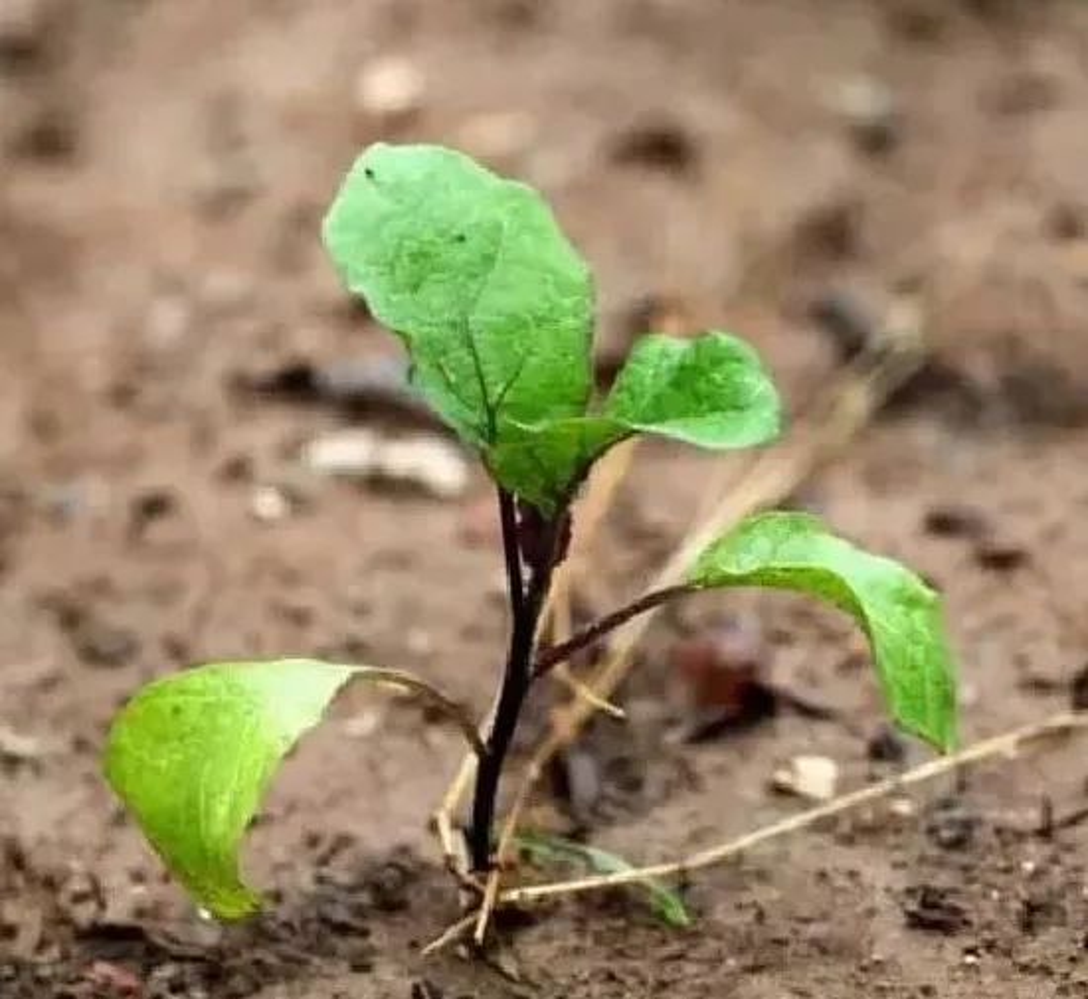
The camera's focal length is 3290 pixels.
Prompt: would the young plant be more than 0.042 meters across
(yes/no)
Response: Yes

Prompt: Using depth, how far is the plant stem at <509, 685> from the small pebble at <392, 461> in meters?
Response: 0.128 meters

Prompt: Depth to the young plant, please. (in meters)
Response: 0.364 meters

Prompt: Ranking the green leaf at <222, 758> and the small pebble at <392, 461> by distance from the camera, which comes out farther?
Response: The small pebble

